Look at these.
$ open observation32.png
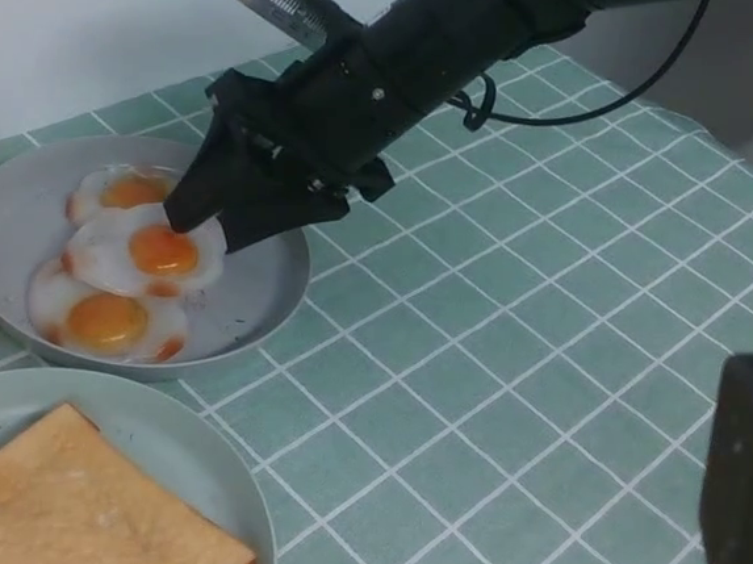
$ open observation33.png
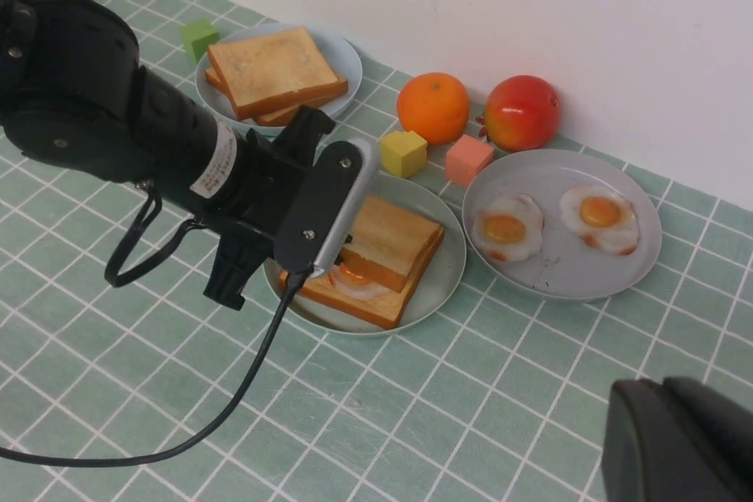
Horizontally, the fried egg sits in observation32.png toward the left.
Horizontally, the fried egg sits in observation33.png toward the right.
